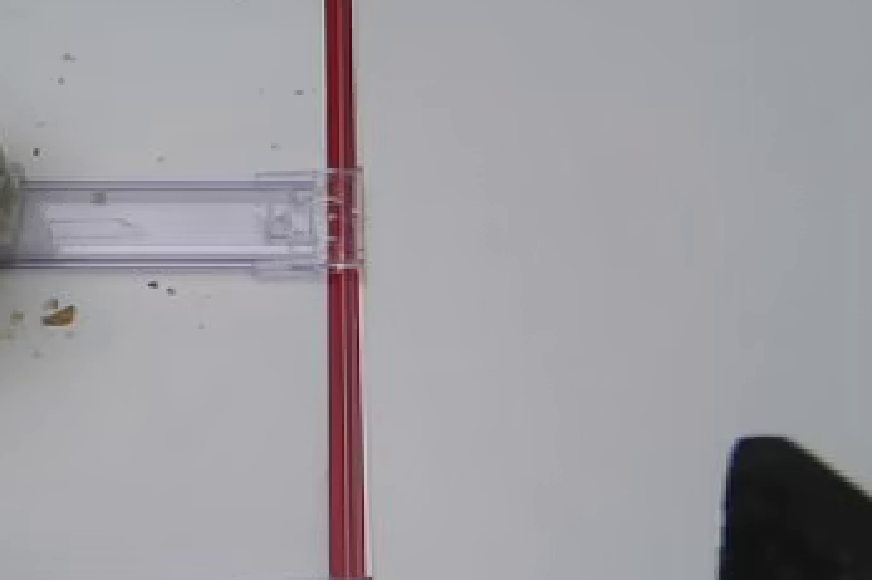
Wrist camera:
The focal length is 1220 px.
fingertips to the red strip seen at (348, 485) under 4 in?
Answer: No
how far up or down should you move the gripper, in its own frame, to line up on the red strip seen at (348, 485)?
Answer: 5.3 in down
